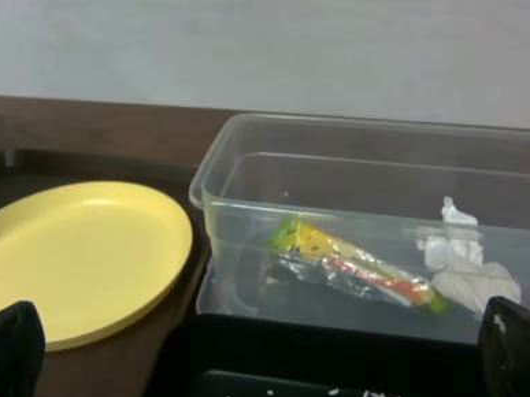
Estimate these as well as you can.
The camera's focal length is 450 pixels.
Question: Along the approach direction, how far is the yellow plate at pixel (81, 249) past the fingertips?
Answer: Around 235 mm

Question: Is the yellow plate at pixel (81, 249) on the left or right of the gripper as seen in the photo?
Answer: Left

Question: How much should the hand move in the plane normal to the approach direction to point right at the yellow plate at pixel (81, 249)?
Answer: 142 mm to the left, then 135 mm down

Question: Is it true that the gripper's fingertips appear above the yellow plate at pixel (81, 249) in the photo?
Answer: No

